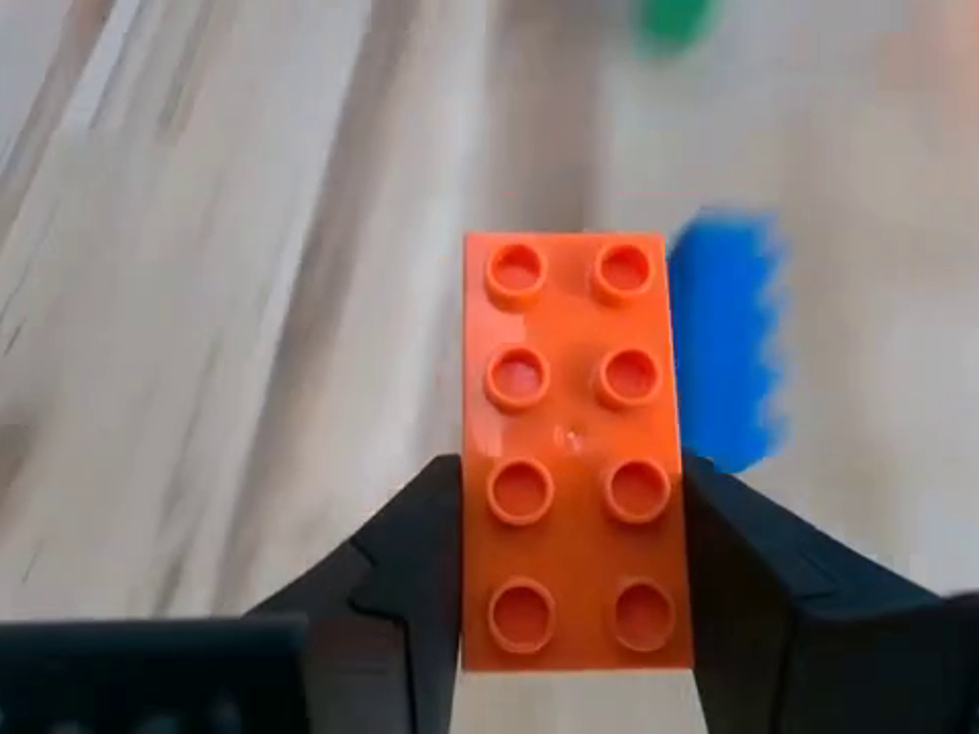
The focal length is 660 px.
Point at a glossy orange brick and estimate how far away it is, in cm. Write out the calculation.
Position in the image: (572, 441)
Edges: (577, 235), (577, 671)
Size in pixels = 671 − 235 = 436 px
Physical size ≈ 6.0 cm
Distance = focal length × physical size ÷ size in pixels = 660 × 6.0 ÷ 436 = 9.1 cm
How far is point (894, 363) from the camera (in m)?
0.19
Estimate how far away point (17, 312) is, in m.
0.18
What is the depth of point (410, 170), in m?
0.21
